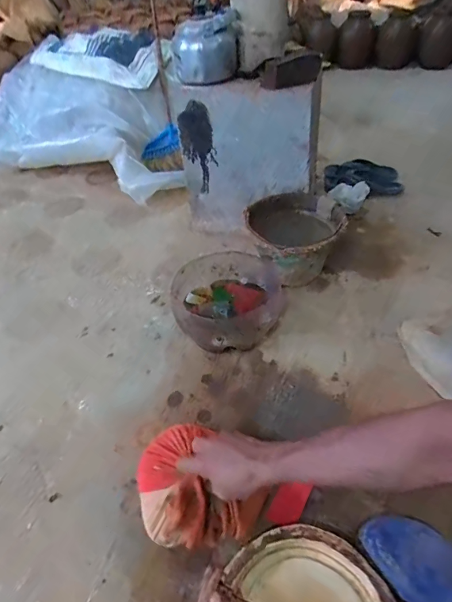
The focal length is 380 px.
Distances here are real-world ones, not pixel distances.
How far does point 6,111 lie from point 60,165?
351 millimetres

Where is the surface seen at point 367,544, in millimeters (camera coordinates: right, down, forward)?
(196, 339, 525)

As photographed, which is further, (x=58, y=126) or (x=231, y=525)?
(x=58, y=126)

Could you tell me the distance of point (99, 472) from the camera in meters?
0.67

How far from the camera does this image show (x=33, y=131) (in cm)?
149.6

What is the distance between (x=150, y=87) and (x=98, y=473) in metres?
1.35

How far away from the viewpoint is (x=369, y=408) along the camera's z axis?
0.72 meters

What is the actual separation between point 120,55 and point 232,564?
64.57 inches

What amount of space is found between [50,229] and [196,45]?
70.8 centimetres

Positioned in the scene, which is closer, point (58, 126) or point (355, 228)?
point (355, 228)

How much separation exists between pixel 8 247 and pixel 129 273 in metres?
0.42

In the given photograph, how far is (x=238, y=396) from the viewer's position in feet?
2.55

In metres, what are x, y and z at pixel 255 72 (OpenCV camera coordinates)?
(0.073, -0.577, 0.953)

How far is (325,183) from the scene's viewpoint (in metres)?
1.42

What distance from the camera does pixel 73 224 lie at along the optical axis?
125.2cm

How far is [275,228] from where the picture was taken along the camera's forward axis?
1.15 metres

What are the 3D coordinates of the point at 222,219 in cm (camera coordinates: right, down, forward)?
(-1.2, -25.5, 117.7)

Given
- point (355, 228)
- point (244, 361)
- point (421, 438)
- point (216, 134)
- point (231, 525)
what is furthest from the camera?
point (355, 228)

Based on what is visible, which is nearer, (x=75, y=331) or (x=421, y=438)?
(x=421, y=438)

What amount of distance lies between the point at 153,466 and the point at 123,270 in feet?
2.02

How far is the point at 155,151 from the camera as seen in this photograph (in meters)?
1.44

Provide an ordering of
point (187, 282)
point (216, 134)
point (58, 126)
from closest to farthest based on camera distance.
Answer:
1. point (187, 282)
2. point (216, 134)
3. point (58, 126)

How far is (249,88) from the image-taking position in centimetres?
93.8
